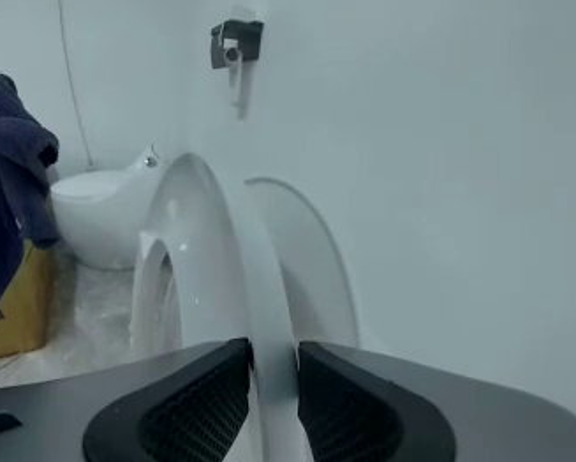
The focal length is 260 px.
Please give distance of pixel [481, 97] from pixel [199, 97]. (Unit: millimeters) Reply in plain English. Straight-line distance, pixel [481, 97] to pixel [199, 97]: 1141 millimetres.
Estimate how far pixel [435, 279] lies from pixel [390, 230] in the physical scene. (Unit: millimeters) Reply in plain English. Measured point to point, pixel [390, 230] and pixel [435, 279] are 103 millimetres apart.
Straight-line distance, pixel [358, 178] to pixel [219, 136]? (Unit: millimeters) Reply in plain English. The actual distance between pixel [358, 178] and pixel [219, 136] is close to 694 millimetres.
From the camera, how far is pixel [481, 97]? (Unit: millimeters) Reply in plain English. Pixel [481, 97] has a depth from the camera of 260 millimetres.
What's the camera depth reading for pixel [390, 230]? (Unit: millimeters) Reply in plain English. Measured from the camera, pixel [390, 230] is 412 millimetres away.
